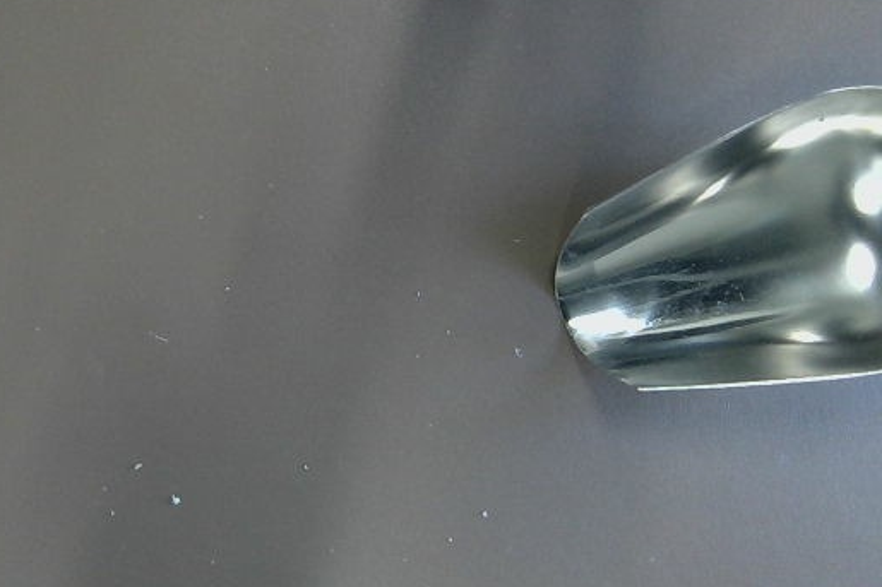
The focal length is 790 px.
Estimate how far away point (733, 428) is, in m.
0.306
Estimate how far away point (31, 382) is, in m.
0.312
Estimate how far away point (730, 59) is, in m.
0.317
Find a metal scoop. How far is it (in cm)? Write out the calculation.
Pixel: (745, 276)
Edge pixels: (716, 141), (727, 387)
Size in pixels = √((727 - 716)² + (387 - 141)²) = 246 px
True size ≈ 9.1 cm
Depth = focal length × true size / size in pixels = 790 × 9.1 / 246 = 29.2 cm
